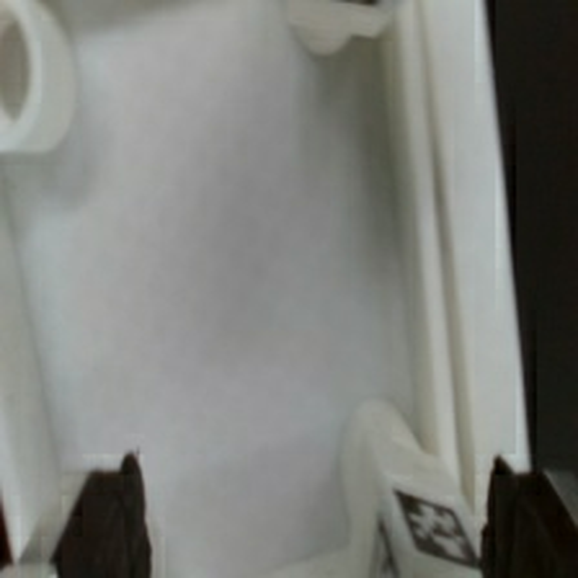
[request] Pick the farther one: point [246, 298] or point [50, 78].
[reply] point [246, 298]
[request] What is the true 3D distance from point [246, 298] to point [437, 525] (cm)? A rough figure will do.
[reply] 9
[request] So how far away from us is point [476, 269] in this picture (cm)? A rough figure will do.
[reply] 15
